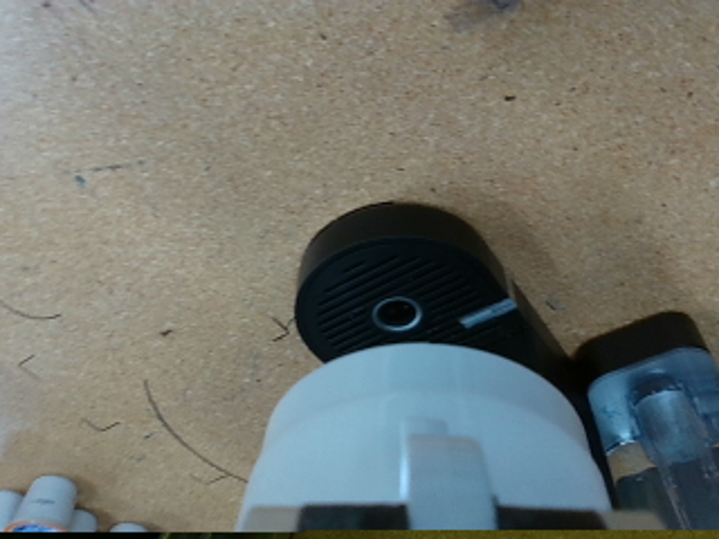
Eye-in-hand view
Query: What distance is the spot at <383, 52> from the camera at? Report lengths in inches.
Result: 12.5
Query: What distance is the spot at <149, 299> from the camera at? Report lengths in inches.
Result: 16.6
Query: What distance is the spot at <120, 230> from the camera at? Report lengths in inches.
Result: 15.2
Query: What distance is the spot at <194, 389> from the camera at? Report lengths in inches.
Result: 19.0
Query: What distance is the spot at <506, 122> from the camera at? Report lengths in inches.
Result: 13.5
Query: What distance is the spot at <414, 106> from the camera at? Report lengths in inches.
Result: 13.3
